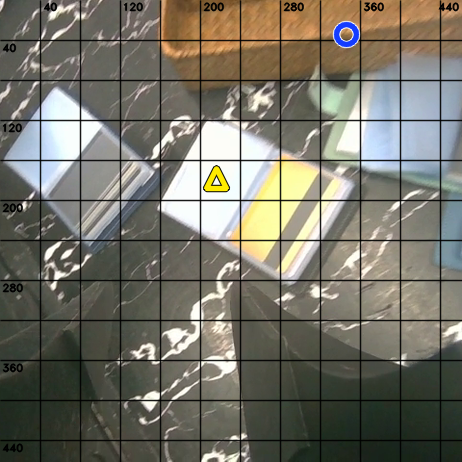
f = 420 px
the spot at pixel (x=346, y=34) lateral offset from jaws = right 12.5 centimeters
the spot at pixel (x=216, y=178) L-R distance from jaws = right 3.9 centimeters
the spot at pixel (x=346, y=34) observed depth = 29.5 centimeters
